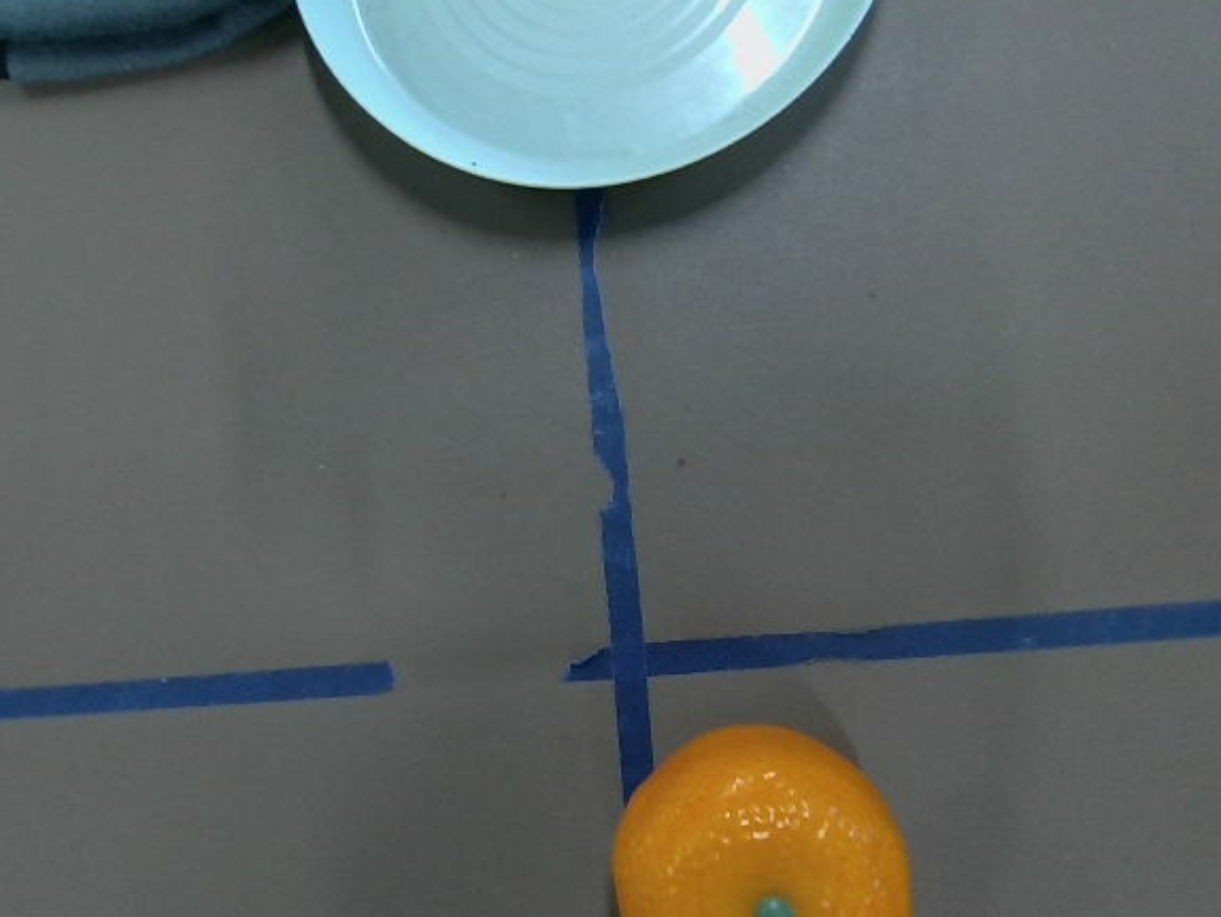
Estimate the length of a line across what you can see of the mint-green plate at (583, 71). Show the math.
Physical size ≈ 14.4 cm
Opposite edges: (339, 81), (815, 81)
Apparent size = 815 − 339 = 476 px
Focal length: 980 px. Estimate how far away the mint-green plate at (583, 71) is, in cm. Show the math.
Depth = focal length × physical size ÷ apparent size = 980 × 14.4 ÷ 476 = 29.6 cm
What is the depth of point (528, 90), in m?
0.308
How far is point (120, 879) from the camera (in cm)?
31.4
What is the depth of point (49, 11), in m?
0.324
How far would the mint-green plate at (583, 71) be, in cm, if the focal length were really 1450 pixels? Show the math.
Depth = focal length × physical size ÷ apparent size = 1450 × 14.4 ÷ 476 = 43.9 cm
